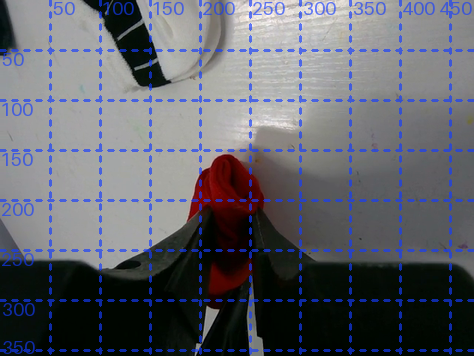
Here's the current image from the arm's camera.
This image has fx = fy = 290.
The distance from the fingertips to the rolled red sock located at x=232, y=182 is 1.6 cm.
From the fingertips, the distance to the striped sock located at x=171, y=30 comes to 9.0 cm.
